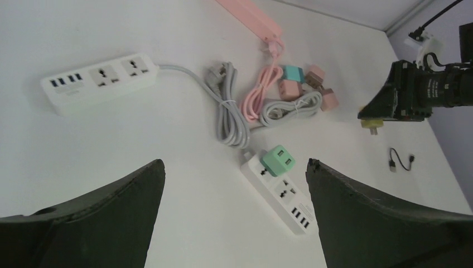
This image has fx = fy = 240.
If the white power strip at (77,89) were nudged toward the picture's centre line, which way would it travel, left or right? right
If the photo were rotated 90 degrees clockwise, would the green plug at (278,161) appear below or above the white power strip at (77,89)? below
